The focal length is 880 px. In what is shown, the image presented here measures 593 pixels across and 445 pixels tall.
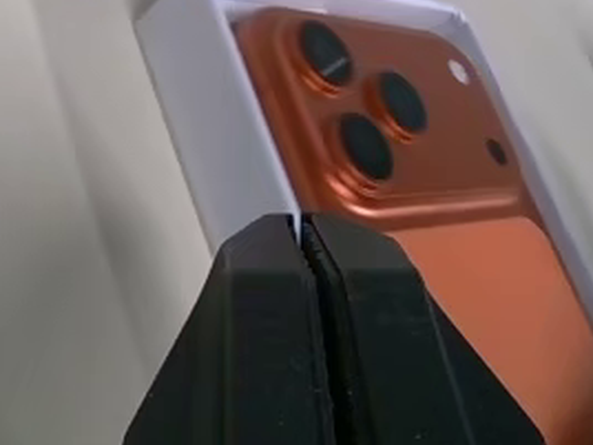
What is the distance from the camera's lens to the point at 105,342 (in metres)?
0.134

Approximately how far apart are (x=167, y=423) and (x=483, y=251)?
0.124 meters

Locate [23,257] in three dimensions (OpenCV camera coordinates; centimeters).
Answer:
(-4.1, 0.5, 12.9)

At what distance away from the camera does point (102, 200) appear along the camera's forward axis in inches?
5.76

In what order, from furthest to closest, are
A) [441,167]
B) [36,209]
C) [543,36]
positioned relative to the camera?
[543,36], [441,167], [36,209]

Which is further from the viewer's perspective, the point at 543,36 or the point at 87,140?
the point at 543,36

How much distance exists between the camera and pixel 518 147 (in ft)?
0.718

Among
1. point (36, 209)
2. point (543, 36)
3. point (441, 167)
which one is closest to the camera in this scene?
point (36, 209)

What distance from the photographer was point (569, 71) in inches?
12.89

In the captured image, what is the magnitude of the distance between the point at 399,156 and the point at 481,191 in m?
0.026

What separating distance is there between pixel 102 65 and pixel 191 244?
38 millimetres

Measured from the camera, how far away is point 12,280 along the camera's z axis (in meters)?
0.126

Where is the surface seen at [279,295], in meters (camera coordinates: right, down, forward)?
(-0.002, 0.006, 0.076)

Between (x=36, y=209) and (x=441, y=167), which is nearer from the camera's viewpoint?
(x=36, y=209)

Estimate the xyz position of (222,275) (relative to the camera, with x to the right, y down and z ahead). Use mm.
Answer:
(-7, 5, 79)

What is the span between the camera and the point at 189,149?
0.162 meters

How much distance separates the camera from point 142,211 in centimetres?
15.2

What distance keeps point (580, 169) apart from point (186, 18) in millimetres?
176

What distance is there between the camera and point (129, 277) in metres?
0.143

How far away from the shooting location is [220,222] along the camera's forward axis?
0.516ft

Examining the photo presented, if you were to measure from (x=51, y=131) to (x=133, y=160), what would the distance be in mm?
17
